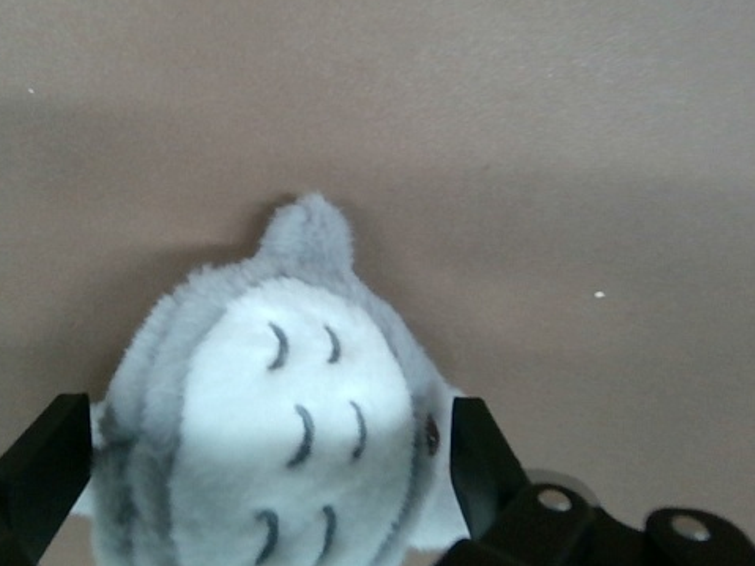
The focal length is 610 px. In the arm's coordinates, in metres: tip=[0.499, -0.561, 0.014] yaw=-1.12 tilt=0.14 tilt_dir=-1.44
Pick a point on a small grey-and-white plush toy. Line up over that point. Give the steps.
Small grey-and-white plush toy: at (275, 413)
Spot straight below the gripper: (270, 431)
Gap right in the image ≈ -0.001 m
Gap up in the image ≈ 0.021 m
Image right, in the arm's axes = (cos(yaw), sin(yaw)) = (cos(-1.12), sin(-1.12)) = (0.436, -0.900)
Image up, in the arm's axes = (-sin(yaw), cos(yaw)) = (0.900, 0.436)
Move = gap right · image right + gap up · image up = -0.001 · (0.436, -0.900) + 0.021 · (0.900, 0.436) = (0.018, 0.010) m
New position = tip + move = (0.499, -0.561) + (0.018, 0.010) = (0.517, -0.551) m
Distance to move = √(0.018² + 0.010²) = 0.021 m
Lined up before moving (within 0.02 m)? 0.021 ≥ 0.02, so no
